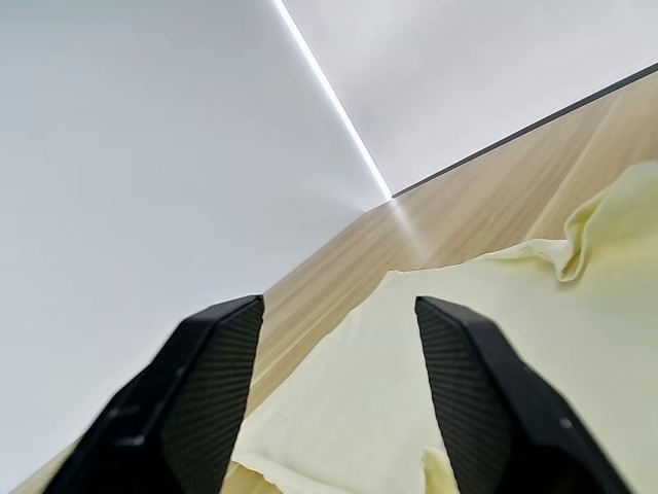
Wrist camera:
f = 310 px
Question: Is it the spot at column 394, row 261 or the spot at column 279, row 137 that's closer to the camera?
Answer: I'd say the spot at column 394, row 261.

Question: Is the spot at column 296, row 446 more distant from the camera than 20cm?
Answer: Yes.

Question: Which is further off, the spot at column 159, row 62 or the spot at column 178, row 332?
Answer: The spot at column 159, row 62 is farther.

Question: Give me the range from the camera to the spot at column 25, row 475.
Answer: The depth is 50.8cm.

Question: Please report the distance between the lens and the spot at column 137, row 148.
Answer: Depth: 63.4cm.

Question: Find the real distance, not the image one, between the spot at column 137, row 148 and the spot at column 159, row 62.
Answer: Straight line: 20.6cm.

